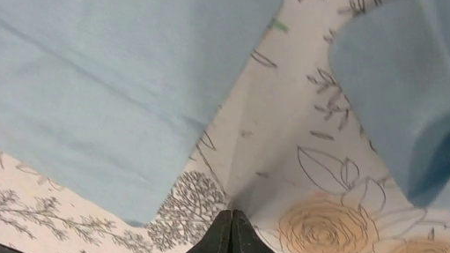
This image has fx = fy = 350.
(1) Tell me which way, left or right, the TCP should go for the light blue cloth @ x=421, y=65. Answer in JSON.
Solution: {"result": "right"}
